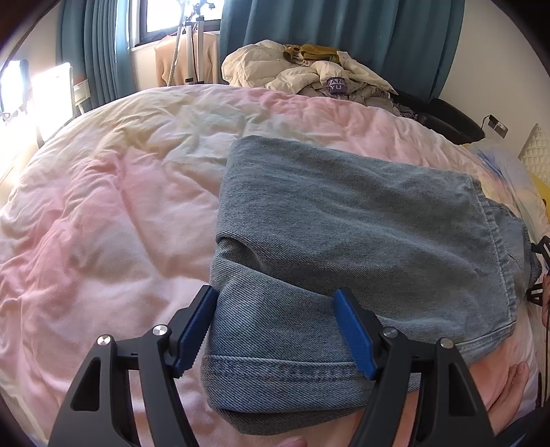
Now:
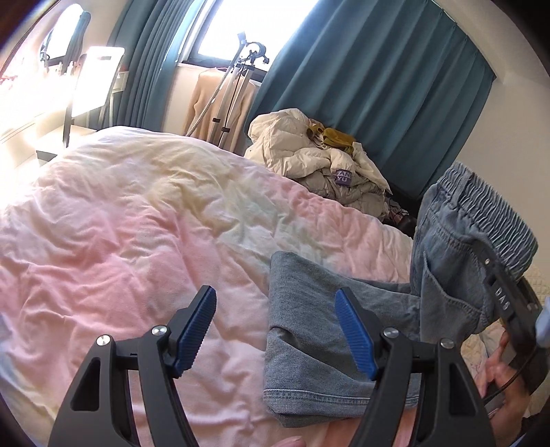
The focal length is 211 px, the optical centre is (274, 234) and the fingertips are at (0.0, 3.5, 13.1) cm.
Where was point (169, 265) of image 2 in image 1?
[97, 203]
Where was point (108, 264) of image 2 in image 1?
[50, 230]
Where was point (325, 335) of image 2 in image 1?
[318, 237]
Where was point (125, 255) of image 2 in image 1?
[65, 215]
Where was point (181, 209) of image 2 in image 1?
[123, 148]
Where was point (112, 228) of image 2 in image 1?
[59, 197]
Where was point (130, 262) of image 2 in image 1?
[67, 219]
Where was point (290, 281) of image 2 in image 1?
[247, 166]
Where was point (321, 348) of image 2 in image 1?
[309, 264]
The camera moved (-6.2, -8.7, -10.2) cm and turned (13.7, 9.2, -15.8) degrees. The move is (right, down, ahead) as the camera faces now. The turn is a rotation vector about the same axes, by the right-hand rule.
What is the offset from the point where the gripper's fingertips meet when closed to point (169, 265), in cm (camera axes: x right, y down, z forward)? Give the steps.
Match in image 1: (97, 203)
Lens distortion: too large to triangulate
Depth ≈ 23.9 cm
Right of the camera ≈ -13.2 cm
Down from the camera ≈ 3.9 cm
From the fingertips = (right, down, depth) - fingertips = (-13.2, 3.9, 23.9) - (0.0, 3.5, 13.1) = (-13.2, 0.4, 10.8) cm
Would closing now pinch that exact spot? no
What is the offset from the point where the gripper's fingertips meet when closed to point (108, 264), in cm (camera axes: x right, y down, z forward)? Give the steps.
Match in image 1: (50, 230)
Lens distortion: too large to triangulate
Depth ≈ 20.1 cm
Right of the camera ≈ -20.7 cm
Down from the camera ≈ 3.7 cm
From the fingertips = (right, down, depth) - fingertips = (-20.7, 3.7, 20.1) - (0.0, 3.5, 13.1) = (-20.7, 0.2, 7.0) cm
Would closing now pinch that exact spot? no
